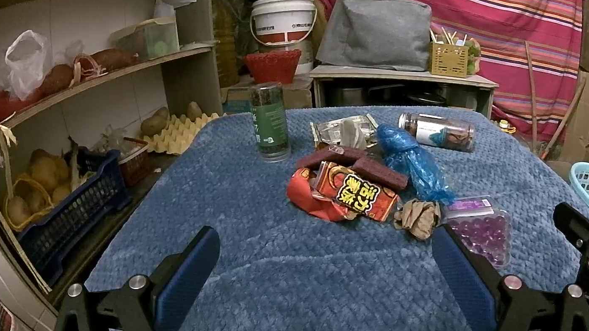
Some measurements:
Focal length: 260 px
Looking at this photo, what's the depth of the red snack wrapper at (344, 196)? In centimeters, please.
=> 30.3
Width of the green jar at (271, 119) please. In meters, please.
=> 0.054
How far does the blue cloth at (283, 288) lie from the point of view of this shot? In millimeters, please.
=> 216
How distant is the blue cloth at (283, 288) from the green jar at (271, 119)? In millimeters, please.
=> 270
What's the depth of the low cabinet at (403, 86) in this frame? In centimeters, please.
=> 107.8
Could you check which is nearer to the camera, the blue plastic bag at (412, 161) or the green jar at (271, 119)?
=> blue plastic bag
